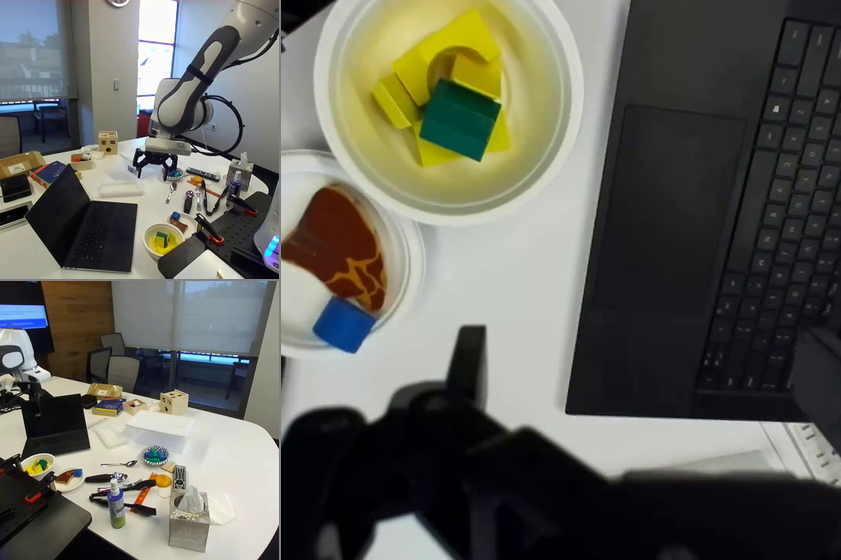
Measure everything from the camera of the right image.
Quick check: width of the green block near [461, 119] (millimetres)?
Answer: 42 mm
